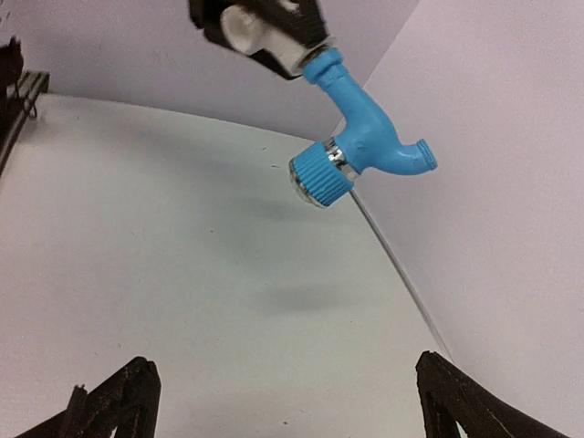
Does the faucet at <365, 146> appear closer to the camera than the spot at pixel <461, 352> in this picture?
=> Yes.
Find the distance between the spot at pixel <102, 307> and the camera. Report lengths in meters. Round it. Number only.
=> 0.30
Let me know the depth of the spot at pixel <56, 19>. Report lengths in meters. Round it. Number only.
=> 0.40
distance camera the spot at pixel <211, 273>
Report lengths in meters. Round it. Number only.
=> 0.41
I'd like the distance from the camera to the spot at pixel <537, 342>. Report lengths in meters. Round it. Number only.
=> 0.39
